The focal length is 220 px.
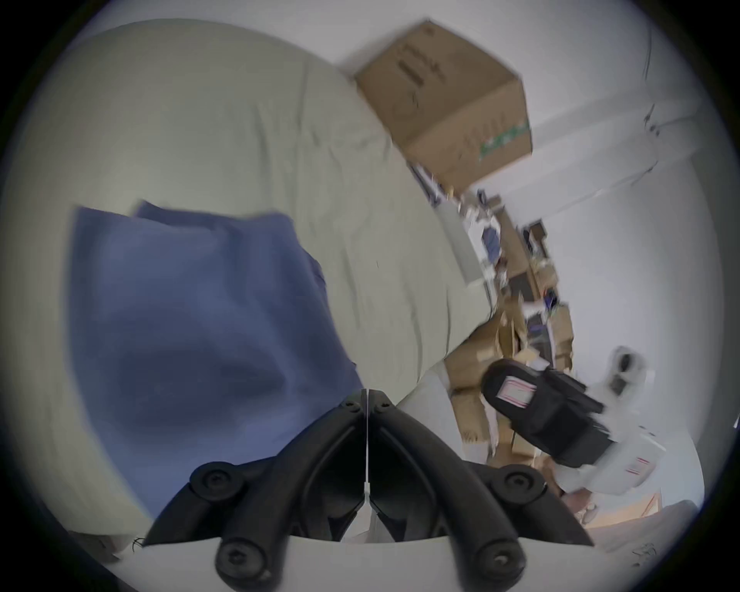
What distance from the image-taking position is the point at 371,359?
24.5 cm

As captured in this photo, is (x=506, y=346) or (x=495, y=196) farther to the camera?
(x=495, y=196)

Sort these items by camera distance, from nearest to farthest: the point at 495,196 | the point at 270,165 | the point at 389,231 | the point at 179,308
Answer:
the point at 179,308
the point at 270,165
the point at 389,231
the point at 495,196

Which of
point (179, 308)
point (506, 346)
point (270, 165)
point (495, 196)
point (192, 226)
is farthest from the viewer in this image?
point (495, 196)

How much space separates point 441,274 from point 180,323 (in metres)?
0.48

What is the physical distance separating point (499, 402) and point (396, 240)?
0.31 metres

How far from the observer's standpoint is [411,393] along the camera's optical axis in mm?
304

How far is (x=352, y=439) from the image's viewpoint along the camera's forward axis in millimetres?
72

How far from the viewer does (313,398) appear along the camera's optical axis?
0.17 metres

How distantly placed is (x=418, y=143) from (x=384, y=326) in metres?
0.65

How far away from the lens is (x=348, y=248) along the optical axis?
27.3 cm

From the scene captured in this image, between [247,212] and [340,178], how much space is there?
18.3 centimetres

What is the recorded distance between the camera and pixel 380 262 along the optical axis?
1.046 ft

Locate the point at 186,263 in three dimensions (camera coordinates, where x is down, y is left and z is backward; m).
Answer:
(-0.024, 0.135, -0.123)

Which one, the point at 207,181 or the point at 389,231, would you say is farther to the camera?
the point at 389,231

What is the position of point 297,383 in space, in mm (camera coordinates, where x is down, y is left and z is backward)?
(70, 59, -163)

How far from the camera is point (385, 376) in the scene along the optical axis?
0.26 metres

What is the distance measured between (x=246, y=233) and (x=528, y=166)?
9.017 ft

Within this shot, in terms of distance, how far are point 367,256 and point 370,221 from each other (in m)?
0.07

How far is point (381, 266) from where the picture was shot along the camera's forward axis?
0.32m

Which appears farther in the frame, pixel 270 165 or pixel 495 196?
pixel 495 196

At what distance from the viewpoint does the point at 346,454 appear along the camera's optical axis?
6.7cm

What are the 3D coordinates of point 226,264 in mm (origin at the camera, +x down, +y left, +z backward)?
(-26, 113, -146)
